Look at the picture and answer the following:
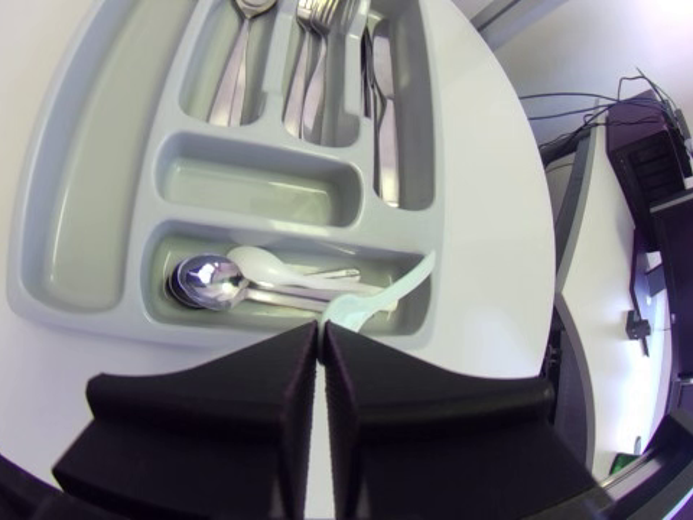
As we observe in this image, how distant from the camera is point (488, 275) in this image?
0.311 metres

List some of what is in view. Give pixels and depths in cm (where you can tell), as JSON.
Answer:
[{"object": "metal spoon", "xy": [201, 278], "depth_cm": 18.1}, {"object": "drawer tray", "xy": [260, 171], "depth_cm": 20.3}, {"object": "pale green utensil", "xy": [380, 293]}, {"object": "white spoon", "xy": [262, 260], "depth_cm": 20.6}]

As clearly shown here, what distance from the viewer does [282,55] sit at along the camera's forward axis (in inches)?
8.43

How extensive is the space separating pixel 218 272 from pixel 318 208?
0.080m

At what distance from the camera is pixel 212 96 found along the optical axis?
20.8 cm

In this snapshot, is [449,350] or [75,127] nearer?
[75,127]

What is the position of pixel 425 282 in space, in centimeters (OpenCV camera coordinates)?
(5.7, 1.6, 23.3)

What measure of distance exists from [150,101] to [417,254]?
223mm

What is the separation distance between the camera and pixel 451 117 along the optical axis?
31.9cm

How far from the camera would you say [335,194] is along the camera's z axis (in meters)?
0.222

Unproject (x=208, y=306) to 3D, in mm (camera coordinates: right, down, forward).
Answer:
(-82, 29, 184)

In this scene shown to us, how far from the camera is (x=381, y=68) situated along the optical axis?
10.92 inches

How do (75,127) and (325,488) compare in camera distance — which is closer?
(75,127)

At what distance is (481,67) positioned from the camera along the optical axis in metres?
0.370

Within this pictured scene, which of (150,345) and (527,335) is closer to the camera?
(150,345)

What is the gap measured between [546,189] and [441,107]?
0.836 feet

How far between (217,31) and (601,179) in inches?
28.88

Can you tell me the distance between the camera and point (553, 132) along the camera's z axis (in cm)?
85.9
